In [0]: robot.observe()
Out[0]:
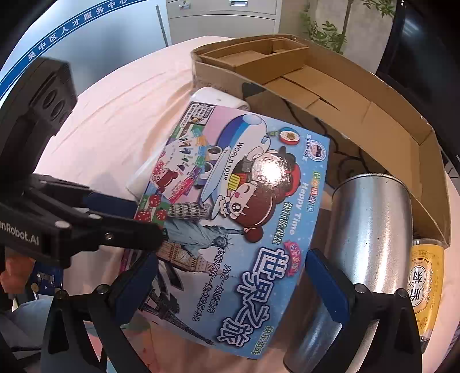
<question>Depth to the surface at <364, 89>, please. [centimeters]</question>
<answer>28.0 centimetres</answer>
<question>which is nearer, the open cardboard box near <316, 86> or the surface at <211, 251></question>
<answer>the surface at <211, 251></answer>
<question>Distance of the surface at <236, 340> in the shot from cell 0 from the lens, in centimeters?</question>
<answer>9.1 centimetres</answer>
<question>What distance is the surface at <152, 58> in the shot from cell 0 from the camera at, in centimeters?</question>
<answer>41.0 centimetres</answer>
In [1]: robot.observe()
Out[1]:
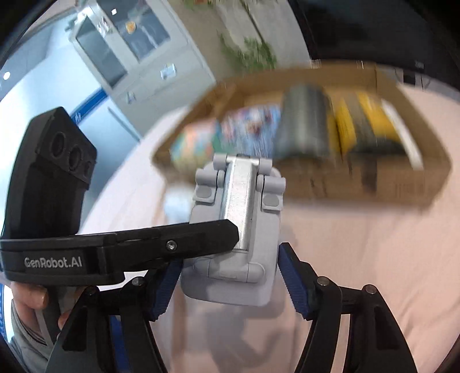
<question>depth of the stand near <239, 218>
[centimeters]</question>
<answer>10.7 centimetres</answer>
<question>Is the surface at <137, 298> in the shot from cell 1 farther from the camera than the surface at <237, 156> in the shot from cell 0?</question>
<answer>nope</answer>
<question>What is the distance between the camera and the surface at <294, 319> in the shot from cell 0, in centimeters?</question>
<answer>12.9 centimetres</answer>
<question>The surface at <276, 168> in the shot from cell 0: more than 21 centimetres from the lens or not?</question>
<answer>nope</answer>
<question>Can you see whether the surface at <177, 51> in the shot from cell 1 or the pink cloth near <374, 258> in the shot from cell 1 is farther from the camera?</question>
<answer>the surface at <177, 51> in the shot from cell 1</answer>
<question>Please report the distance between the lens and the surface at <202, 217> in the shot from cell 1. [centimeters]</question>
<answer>11.9 centimetres</answer>
